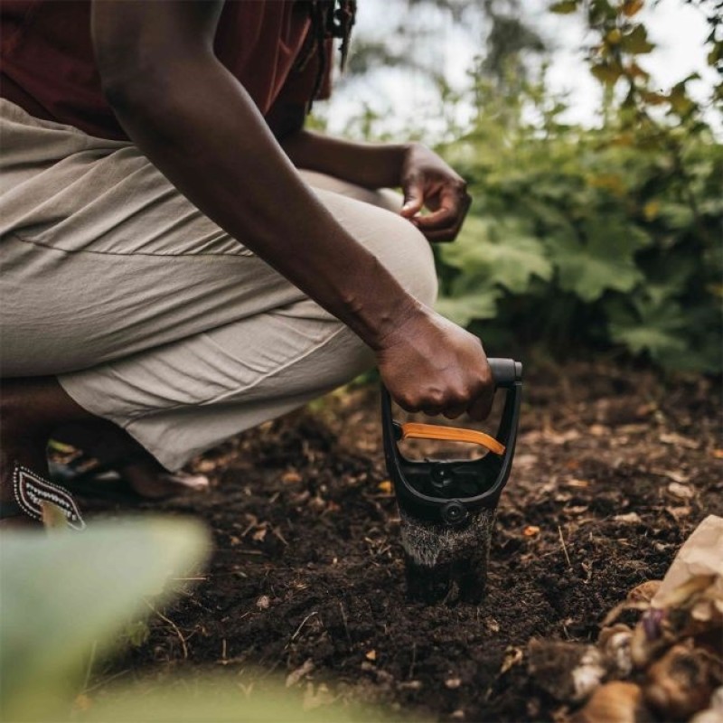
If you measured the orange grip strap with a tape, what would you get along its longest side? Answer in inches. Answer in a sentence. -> It comes to about 3.5 inches.
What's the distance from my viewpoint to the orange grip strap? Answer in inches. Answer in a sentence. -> It's roughly 42.3 inches from the lens.
